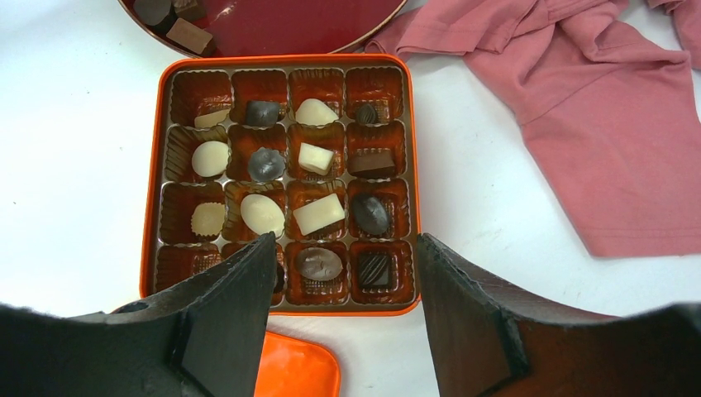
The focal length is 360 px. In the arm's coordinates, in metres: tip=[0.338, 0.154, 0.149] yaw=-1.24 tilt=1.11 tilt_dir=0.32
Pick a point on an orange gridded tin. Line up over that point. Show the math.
Orange gridded tin: pixel (205, 86)
Spot straight below the gripper: (342, 257)
Gap right in the image ≈ -0.108 m
Gap up in the image ≈ 0.131 m
Image right, in the arm's axes = (cos(yaw), sin(yaw)) = (cos(-1.24), sin(-1.24)) = (0.325, -0.946)
Image up, in the arm's axes = (-sin(yaw), cos(yaw)) = (0.946, 0.325)
Move = gap right * image right + gap up * image up = -0.108 * (0.325, -0.946) + 0.131 * (0.946, 0.325) = (0.089, 0.145) m
New position = tip + move = (0.338, 0.154) + (0.089, 0.145) = (0.427, 0.299) m
Distance to move = sqrt(0.089^2 + 0.145^2) = 0.170 m
Lined up to begin with (within 0.02 m)? 0.170 >= 0.02, so no
